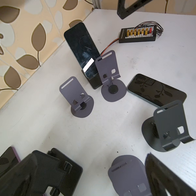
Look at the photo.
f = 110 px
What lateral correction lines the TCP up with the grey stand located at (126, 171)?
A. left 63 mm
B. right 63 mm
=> B. right 63 mm
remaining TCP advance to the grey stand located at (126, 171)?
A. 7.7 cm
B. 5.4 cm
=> B. 5.4 cm
